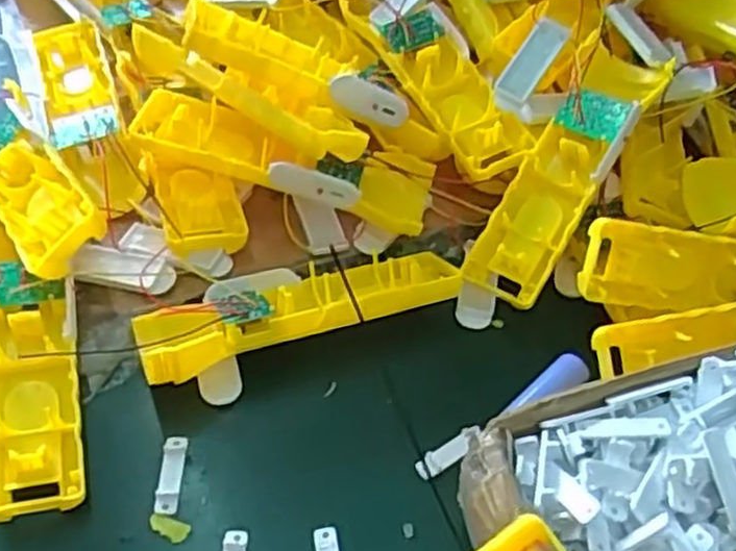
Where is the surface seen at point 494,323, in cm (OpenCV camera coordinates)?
(6.9, 2.6, 44.1)

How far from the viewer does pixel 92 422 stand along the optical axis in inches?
15.50

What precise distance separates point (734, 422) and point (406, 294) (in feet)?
0.546

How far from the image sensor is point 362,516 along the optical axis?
1.188 feet

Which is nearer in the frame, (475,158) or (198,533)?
(198,533)

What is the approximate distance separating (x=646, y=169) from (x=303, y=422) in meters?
0.241

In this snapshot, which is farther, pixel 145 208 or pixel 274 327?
pixel 145 208

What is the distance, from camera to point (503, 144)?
458mm

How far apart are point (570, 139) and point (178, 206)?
0.710 ft

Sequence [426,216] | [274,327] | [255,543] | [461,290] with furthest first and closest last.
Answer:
[426,216], [461,290], [274,327], [255,543]

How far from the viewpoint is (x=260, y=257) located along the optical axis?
0.458 m

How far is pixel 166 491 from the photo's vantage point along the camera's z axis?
1.188 feet

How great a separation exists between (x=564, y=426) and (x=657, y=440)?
0.037 metres

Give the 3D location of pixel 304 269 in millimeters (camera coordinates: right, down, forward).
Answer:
(-33, -3, 432)

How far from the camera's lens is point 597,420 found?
0.322 meters

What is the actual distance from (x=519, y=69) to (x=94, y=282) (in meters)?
0.263

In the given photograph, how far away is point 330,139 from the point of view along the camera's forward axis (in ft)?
1.353

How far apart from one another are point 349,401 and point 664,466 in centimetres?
15.8

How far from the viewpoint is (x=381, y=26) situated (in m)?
0.504

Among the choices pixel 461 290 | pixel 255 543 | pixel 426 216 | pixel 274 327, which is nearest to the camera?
pixel 255 543

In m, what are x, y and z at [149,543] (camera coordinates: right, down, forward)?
(-0.094, 0.116, 0.352)

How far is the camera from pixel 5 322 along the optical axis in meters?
0.395
